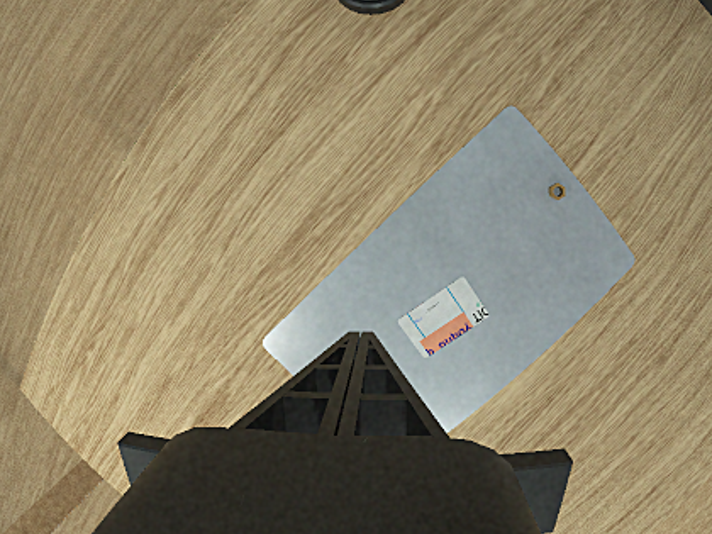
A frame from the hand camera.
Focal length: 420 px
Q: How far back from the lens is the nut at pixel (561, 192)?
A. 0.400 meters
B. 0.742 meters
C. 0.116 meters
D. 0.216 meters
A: A
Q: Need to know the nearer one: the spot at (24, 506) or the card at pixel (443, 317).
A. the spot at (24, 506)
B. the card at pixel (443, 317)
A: B
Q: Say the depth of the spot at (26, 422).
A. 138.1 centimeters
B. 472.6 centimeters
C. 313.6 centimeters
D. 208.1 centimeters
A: A
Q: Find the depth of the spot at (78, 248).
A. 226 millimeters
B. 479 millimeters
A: B
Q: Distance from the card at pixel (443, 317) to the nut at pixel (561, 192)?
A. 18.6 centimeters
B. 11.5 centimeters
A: A
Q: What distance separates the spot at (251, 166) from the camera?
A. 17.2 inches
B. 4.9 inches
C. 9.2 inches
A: A
